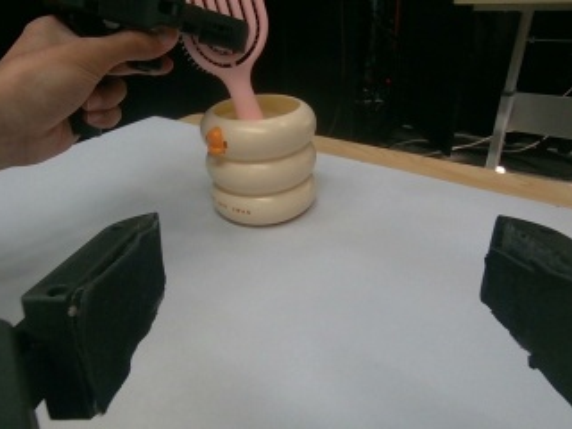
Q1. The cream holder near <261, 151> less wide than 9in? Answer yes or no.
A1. Yes.

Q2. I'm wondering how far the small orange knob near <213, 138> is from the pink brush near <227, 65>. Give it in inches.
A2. 2.6

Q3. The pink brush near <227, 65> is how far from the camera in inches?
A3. 12.9

